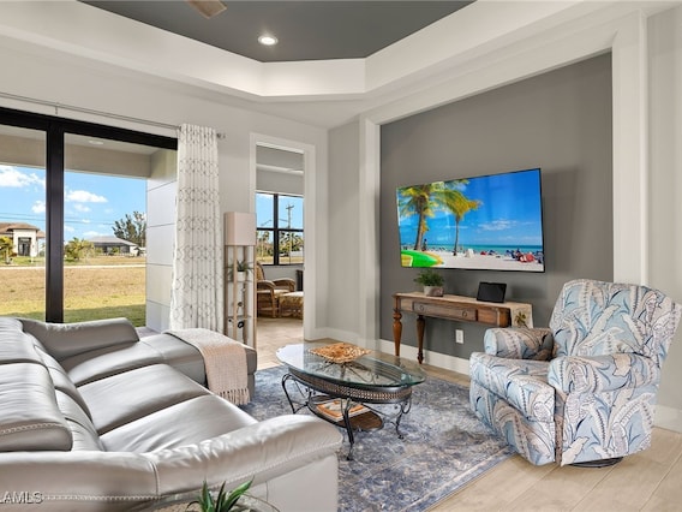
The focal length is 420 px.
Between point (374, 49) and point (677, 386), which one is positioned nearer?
point (677, 386)

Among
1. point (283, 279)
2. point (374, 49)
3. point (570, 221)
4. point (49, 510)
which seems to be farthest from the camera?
point (283, 279)

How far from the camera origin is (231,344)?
311 cm

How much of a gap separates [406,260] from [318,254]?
151 cm

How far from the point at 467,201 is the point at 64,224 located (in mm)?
3624

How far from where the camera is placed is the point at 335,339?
216 inches

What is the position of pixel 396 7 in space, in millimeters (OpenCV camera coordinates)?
(453, -2012, 3420)

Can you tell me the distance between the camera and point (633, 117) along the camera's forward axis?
2819 mm

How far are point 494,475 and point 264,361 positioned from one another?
2.78 m

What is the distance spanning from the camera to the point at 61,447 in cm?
107

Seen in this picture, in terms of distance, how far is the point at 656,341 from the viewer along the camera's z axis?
2.33 meters

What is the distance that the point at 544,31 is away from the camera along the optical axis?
3167 millimetres

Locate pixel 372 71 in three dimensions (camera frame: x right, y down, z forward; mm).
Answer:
(322, -1866, 4268)

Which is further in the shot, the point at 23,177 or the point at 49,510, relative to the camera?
the point at 23,177

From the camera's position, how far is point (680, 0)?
2.66m

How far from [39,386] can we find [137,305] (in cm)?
304

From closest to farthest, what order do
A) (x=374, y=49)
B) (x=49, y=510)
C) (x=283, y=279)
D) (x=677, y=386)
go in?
(x=49, y=510) → (x=677, y=386) → (x=374, y=49) → (x=283, y=279)

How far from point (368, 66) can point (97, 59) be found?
2.46m

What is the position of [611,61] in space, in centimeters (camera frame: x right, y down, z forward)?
(196, -140, 304)

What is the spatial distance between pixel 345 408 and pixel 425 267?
85.7 inches

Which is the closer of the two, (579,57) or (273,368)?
(579,57)

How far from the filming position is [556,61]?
3.28m

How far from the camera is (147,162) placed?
4.32 m
